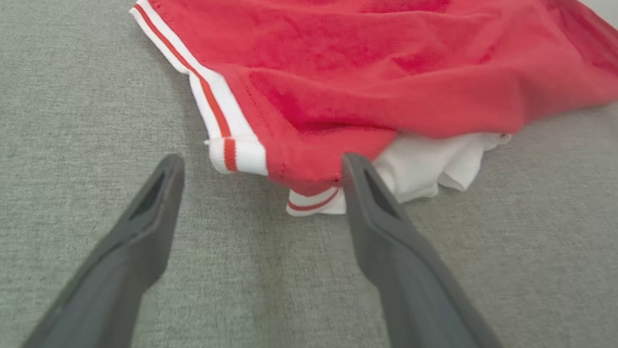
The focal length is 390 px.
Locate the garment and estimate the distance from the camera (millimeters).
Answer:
[385,48], 226 millimeters

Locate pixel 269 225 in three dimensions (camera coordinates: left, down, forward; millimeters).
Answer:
(17, 22, 166)

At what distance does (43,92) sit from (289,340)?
0.168 metres

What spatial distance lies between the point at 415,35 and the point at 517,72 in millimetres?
59

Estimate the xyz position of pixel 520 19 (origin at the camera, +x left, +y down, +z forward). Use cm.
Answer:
(-15.0, -11.0, 28.7)

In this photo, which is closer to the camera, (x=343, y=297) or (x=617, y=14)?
(x=343, y=297)

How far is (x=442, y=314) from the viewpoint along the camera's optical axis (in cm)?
6.9

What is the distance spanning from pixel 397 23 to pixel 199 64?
11.7 cm

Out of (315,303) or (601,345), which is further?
(601,345)

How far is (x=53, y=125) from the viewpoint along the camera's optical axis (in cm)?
16.8

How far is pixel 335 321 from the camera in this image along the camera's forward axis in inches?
5.88

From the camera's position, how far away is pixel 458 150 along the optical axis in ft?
0.656

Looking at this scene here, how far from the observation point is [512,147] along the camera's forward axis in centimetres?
25.0

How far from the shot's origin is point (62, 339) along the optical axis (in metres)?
0.057

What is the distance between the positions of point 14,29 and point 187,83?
0.384 feet

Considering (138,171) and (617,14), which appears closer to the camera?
(138,171)

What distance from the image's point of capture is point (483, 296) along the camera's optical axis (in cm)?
17.8

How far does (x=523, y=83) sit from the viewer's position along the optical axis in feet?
0.759
